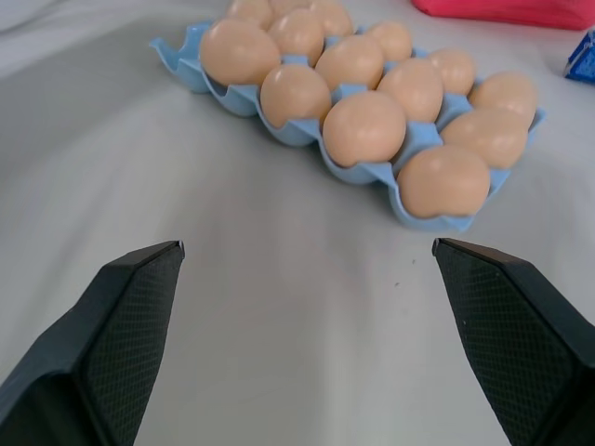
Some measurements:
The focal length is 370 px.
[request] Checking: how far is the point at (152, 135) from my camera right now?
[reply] 23.4 cm
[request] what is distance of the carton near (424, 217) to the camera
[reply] 17.8 cm
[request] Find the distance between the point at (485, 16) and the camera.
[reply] 42.2 cm
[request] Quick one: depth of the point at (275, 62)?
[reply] 22.7 cm
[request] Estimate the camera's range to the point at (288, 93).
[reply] 20.0 cm
